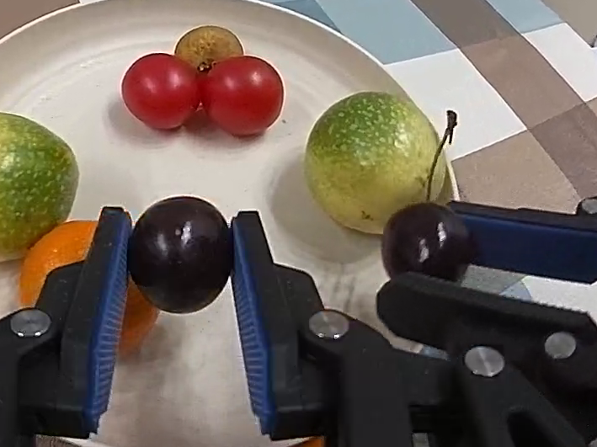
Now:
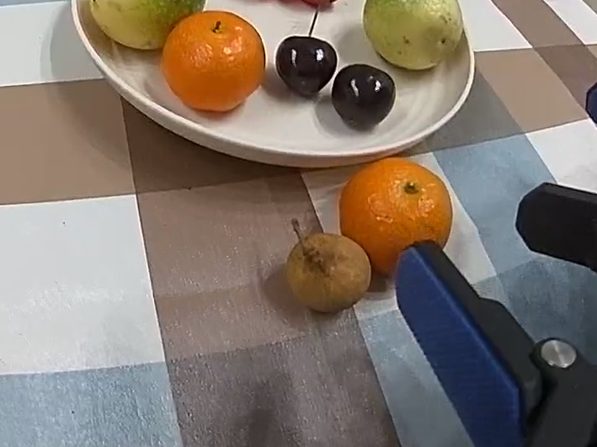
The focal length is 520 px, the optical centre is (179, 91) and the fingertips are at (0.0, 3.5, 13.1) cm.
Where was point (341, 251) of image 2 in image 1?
out of view
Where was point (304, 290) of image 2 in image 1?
out of view
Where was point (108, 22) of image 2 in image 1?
out of view
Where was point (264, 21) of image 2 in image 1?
[170, 172]
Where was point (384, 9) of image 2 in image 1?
[334, 172]
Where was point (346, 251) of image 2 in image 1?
out of view
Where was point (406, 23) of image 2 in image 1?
[366, 192]
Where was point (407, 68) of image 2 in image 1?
[368, 233]
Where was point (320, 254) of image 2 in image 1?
out of view
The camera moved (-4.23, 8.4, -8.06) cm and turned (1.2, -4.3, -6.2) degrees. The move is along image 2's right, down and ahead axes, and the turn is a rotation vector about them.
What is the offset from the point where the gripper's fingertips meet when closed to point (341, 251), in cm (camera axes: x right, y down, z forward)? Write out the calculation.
Same point in image 1: out of view, so can't triangulate
Depth by eye ≈ 17.3 cm
Right of the camera ≈ 5.8 cm
Down from the camera ≈ 5.7 cm
Offset = (right, down, depth) - fingertips = (5.8, 5.7, 17.3) - (0.0, 3.5, 13.1) = (5.8, 2.2, 4.2) cm
Would closing now pinch that exact spot? no
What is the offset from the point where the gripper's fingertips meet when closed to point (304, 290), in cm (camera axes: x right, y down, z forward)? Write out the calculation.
Same point in image 1: out of view, so can't triangulate
Depth by eye ≈ 17.2 cm
Right of the camera ≈ 4.4 cm
Down from the camera ≈ 7.1 cm
Offset = (right, down, depth) - fingertips = (4.4, 7.1, 17.2) - (0.0, 3.5, 13.1) = (4.4, 3.6, 4.1) cm
Would closing now pinch that exact spot? no
